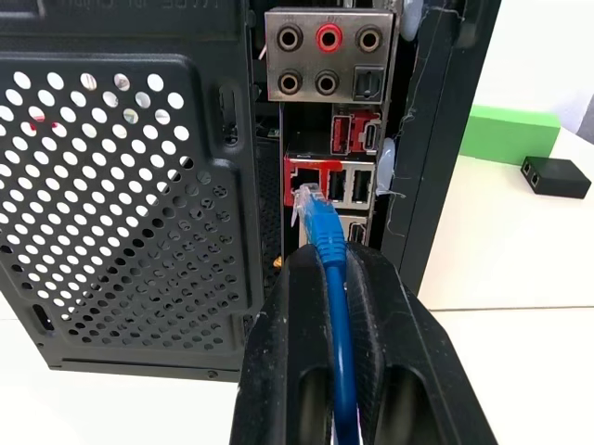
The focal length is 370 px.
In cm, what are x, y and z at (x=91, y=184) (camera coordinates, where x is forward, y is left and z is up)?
(13.7, 7.6, 1.4)

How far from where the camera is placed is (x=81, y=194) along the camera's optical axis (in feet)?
0.458

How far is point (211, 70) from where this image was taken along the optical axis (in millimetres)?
114

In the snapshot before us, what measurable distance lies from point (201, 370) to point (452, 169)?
6.19 inches

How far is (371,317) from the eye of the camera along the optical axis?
0.214 feet

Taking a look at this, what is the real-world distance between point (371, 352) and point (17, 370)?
0.227 meters

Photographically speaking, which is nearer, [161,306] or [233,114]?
[233,114]

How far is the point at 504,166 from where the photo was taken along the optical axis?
0.422 meters

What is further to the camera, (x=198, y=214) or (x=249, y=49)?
(x=198, y=214)

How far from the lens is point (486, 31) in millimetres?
106

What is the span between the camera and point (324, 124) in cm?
13.6

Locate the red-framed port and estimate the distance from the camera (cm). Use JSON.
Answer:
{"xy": [303, 179], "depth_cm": 13.9}

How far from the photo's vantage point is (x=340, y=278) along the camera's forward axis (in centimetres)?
8.4

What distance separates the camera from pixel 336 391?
6.7 cm

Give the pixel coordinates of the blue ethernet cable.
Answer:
[337, 315]

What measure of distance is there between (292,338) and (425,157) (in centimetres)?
9.4

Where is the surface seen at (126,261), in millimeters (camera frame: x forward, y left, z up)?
(158, 71, -17)

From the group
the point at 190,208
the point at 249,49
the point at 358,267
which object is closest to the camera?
the point at 358,267
